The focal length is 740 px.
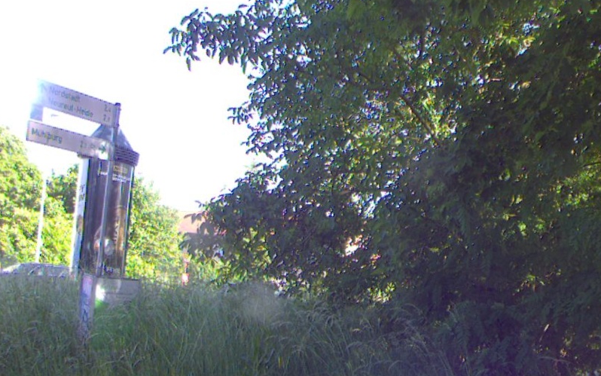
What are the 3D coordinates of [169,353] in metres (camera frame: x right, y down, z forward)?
(-1.28, 1.54, 7.20)

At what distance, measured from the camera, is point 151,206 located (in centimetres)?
4614

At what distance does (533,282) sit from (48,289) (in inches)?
248

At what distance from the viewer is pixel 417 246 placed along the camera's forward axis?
7.92 meters

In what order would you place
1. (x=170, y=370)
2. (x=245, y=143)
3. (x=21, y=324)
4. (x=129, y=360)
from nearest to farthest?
(x=129, y=360) → (x=170, y=370) → (x=21, y=324) → (x=245, y=143)

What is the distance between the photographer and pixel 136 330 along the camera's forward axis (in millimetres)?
6801

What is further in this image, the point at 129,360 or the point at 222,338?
the point at 222,338

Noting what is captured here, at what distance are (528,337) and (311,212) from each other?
344cm

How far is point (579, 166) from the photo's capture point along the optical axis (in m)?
6.32

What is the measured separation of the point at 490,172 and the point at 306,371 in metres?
2.67

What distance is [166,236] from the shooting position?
157 feet

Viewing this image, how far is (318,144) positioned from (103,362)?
4.83m

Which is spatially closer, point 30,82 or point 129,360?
point 129,360

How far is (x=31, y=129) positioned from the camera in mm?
7603

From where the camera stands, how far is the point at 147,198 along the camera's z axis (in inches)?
1745

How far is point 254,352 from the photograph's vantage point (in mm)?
6381

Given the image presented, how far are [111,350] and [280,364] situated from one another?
1.63m

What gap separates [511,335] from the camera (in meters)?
7.49

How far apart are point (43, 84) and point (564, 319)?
18.1 feet

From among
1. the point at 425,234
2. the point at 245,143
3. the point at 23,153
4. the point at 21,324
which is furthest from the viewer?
the point at 23,153

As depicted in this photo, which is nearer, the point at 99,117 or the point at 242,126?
the point at 99,117

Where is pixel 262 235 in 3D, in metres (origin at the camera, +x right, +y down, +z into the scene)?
(-0.57, 0.70, 11.39)

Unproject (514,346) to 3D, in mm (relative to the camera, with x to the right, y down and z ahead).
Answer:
(2201, 1553, 7414)
